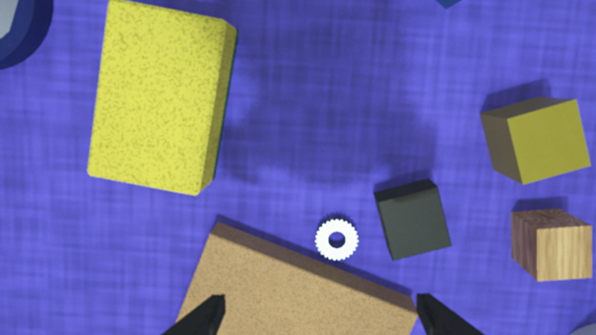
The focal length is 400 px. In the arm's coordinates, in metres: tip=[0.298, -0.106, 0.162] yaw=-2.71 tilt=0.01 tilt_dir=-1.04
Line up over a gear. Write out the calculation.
Gear: at (336, 247)
Spot straight below the gripper: (320, 219)
Error right in the picture ≈ 0.010 m
Error up in the picture ≈ -0.017 m
Picture right, in the arm's axes = (cos(yaw), sin(yaw)) = (cos(-2.71), sin(-2.71)) = (-0.908, -0.418)
Picture up, in the arm's axes = (-sin(yaw), cos(yaw)) = (0.418, -0.908)
Move = error right × picture right + error up × picture up = 0.010 × (-0.908, -0.418) + (-0.017) × (0.418, -0.908) = (-0.016, 0.011) m
Goal = tip + move = (0.298, -0.106) + (-0.016, 0.011) = (0.282, -0.095) m
Distance to move = √((-0.016)² + 0.011²) = 0.019 m
Already lined up (within 0.02 m)? 0.019 < 0.02, so yes
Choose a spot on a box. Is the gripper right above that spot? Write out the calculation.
Box: at (295, 309)
Spot straight below the gripper: (320, 219)
Error right in the picture ≈ -0.016 m
Error up in the picture ≈ -0.050 m
Picture right, in the arm's axes = (cos(yaw), sin(yaw)) = (cos(-2.71), sin(-2.71)) = (-0.908, -0.418)
Picture up, in the arm's axes = (-sin(yaw), cos(yaw)) = (0.418, -0.908)
Move = error right × picture right + error up × picture up = -0.016 × (-0.908, -0.418) + (-0.050) × (0.418, -0.908) = (-0.006, 0.052) m
Goal = tip + move = (0.298, -0.106) + (-0.006, 0.052) = (0.292, -0.054) m
Distance to move = √((-0.006)² + 0.052²) = 0.052 m
Lined up (within 0.02 m)? 0.052 ≥ 0.02, so no
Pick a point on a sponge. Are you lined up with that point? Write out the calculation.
Sponge: at (161, 97)
Spot straight below the gripper: (320, 219)
Error right in the picture ≈ -0.086 m
Error up in the picture ≈ 0.083 m
Picture right, in the arm's axes = (cos(yaw), sin(yaw)) = (cos(-2.71), sin(-2.71)) = (-0.908, -0.418)
Picture up, in the arm's axes = (-sin(yaw), cos(yaw)) = (0.418, -0.908)
Move = error right × picture right + error up × picture up = -0.086 × (-0.908, -0.418) + 0.083 × (0.418, -0.908) = (0.113, -0.039) m
Goal = tip + move = (0.298, -0.106) + (0.113, -0.039) = (0.411, -0.145) m
Distance to move = √(0.113² + (-0.039)²) = 0.120 m
Lined up (within 0.02 m)? 0.120 ≥ 0.02, so no
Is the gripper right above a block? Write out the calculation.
Block: at (412, 219)
Spot straight below the gripper: (320, 219)
Error right in the picture ≈ 0.055 m
Error up in the picture ≈ 0.008 m
Picture right, in the arm's axes = (cos(yaw), sin(yaw)) = (cos(-2.71), sin(-2.71)) = (-0.908, -0.418)
Picture up, in the arm's axes = (-sin(yaw), cos(yaw)) = (0.418, -0.908)
Move = error right × picture right + error up × picture up = 0.055 × (-0.908, -0.418) + 0.008 × (0.418, -0.908) = (-0.047, -0.030) m
Goal = tip + move = (0.298, -0.106) + (-0.047, -0.030) = (0.251, -0.136) m
Distance to move = √((-0.047)² + (-0.030)²) = 0.056 m
Lined up (within 0.02 m)? 0.056 ≥ 0.02, so no
